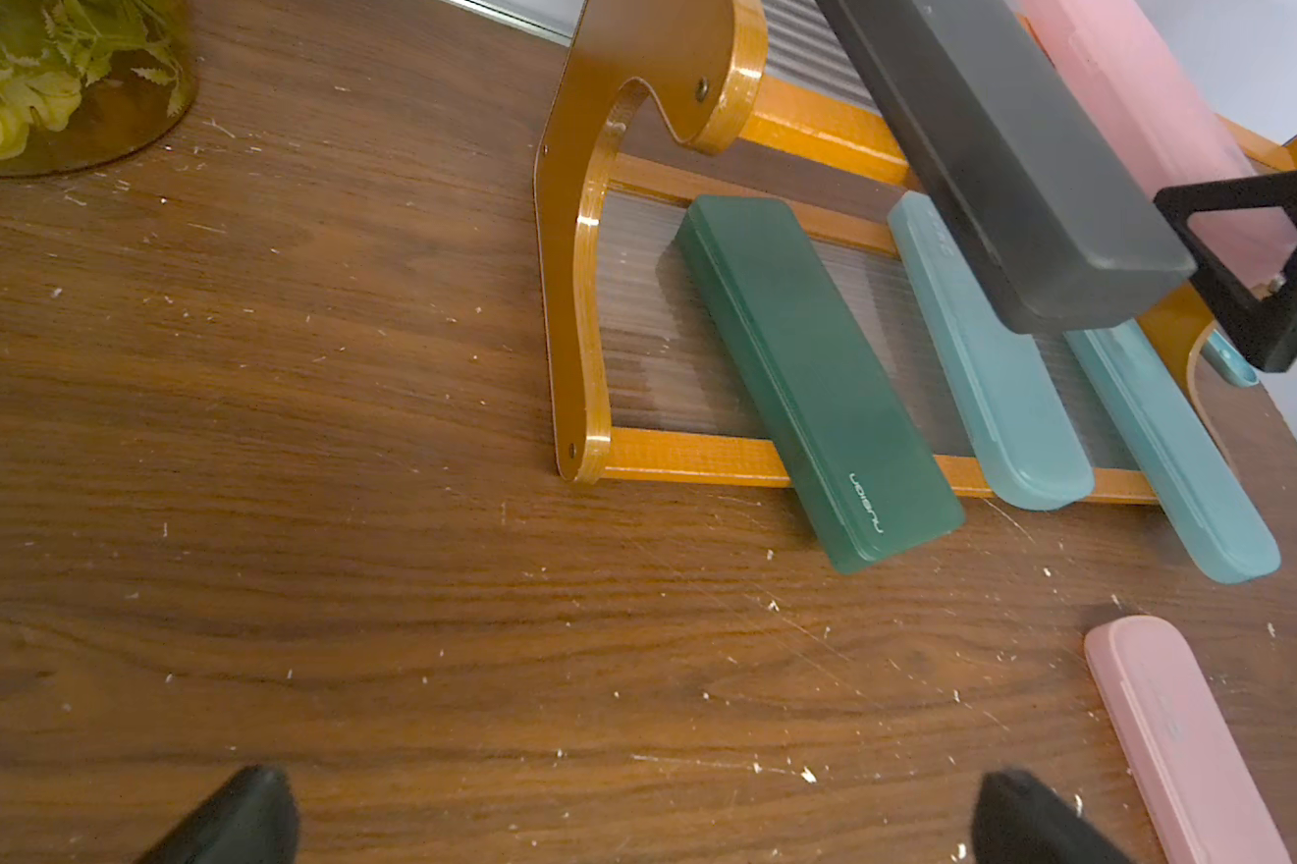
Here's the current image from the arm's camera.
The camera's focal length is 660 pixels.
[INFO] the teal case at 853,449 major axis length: 19 cm
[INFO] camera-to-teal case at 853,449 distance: 31 cm
